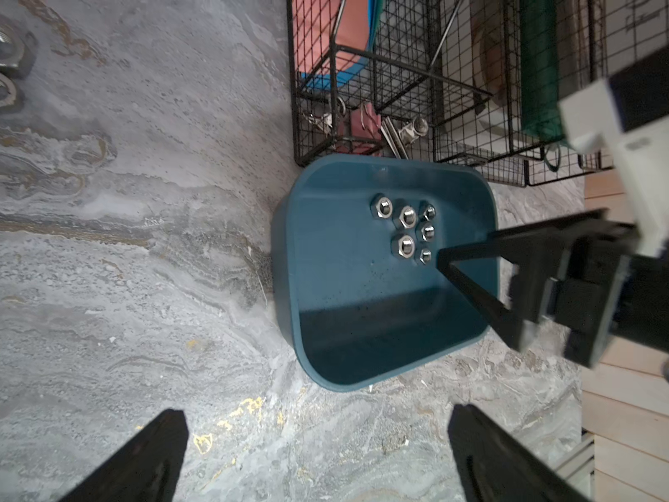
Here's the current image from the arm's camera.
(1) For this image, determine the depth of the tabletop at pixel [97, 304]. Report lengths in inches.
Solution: approx. 7.0 inches
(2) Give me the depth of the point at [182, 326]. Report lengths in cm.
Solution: approx. 20.3 centimeters
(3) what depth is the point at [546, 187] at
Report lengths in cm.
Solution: approx. 49.9 centimeters
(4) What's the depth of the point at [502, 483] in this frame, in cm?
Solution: approx. 7.0 centimeters
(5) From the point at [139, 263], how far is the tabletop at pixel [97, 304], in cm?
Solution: approx. 3.4 centimeters
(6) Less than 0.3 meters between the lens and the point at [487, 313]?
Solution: yes
